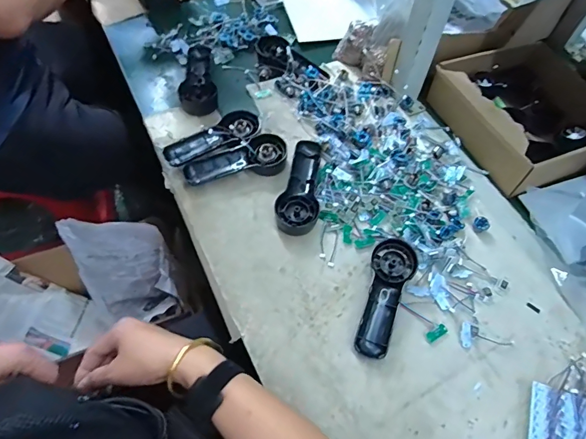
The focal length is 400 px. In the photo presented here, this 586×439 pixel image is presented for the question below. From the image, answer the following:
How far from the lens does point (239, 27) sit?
0.777m

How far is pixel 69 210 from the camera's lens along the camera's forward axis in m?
1.010

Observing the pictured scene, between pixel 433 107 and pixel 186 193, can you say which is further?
pixel 433 107

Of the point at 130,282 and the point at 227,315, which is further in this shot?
the point at 130,282

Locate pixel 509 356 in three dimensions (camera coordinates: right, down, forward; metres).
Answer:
(0.267, 0.169, 0.468)

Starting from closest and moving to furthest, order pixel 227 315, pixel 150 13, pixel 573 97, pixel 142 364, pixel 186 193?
1. pixel 142 364
2. pixel 227 315
3. pixel 186 193
4. pixel 573 97
5. pixel 150 13

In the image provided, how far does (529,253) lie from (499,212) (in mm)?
76

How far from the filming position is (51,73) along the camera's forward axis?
3.090 feet

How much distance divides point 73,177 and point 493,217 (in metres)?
0.896

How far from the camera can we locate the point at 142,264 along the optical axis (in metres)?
0.946

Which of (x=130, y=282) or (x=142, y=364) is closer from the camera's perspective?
(x=142, y=364)

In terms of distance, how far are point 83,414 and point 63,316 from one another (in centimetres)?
70.8

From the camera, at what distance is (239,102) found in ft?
2.271

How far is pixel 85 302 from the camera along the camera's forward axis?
1054mm

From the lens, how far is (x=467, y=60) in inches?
26.25

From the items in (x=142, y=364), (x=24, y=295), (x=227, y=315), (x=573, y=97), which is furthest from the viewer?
(x=24, y=295)

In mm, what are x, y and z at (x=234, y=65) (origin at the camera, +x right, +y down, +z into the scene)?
(-106, -283, 744)

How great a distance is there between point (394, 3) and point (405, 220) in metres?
0.357

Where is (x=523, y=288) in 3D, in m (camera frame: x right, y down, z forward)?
(0.314, 0.094, 0.515)

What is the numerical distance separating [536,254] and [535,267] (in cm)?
2.3

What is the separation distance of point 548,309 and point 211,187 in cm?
49.3

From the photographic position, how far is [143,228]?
0.903 m

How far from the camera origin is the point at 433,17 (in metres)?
0.559
